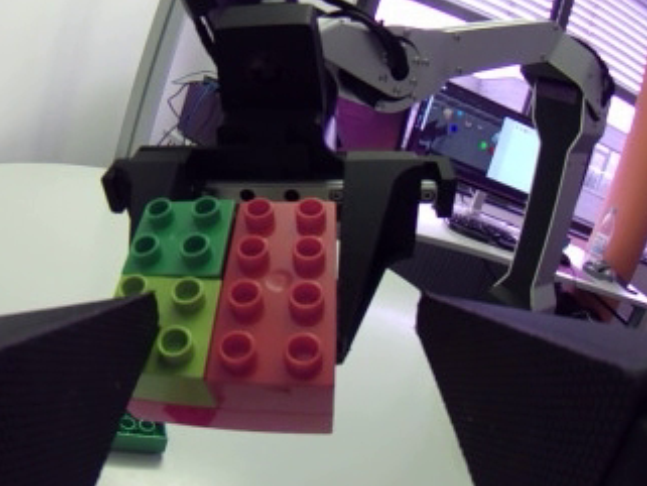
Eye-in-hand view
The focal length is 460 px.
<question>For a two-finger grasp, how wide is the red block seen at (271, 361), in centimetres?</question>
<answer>Just about 2.9 cm.</answer>
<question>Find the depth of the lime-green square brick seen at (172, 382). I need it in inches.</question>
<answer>4.0 in, roughly.</answer>
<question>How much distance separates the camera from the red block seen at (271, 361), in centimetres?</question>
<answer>Approximately 10.4 cm.</answer>
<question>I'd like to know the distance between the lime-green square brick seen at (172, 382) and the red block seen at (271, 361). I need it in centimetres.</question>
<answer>roughly 2.5 cm</answer>
